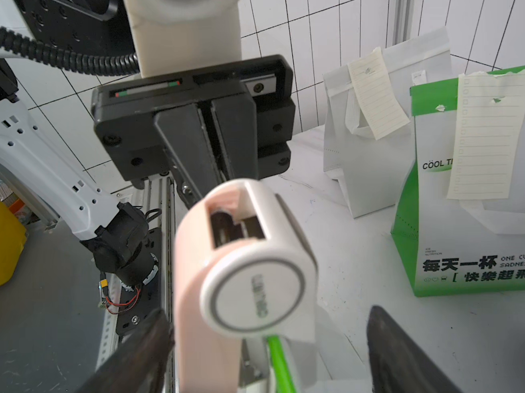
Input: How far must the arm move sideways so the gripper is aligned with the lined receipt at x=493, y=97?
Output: 24.3 cm right.
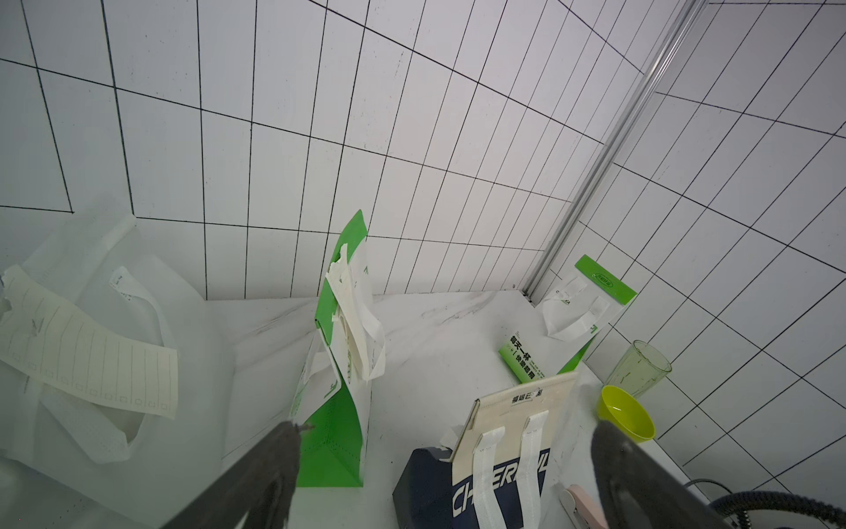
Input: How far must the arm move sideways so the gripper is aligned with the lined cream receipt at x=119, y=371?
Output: 24.8 cm left.
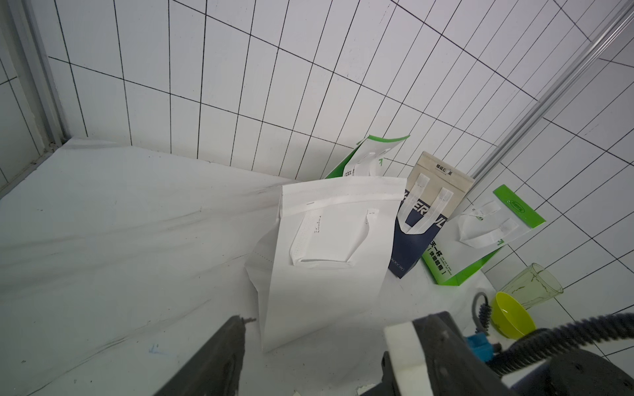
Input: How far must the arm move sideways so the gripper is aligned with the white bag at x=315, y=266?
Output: 1.7 cm left.
